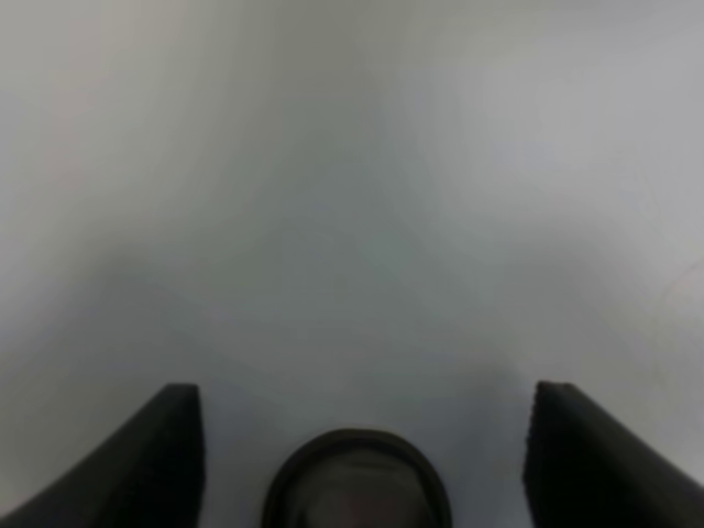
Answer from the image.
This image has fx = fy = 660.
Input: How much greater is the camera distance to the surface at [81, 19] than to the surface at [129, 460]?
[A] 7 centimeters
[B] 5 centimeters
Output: B
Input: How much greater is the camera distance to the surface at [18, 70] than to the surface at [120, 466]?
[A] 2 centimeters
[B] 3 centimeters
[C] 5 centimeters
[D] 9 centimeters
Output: C
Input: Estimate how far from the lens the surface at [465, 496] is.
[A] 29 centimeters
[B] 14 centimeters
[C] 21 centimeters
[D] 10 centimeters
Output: B
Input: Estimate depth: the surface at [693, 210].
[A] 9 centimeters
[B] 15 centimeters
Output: B
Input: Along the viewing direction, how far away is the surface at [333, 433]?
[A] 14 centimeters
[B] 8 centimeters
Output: A
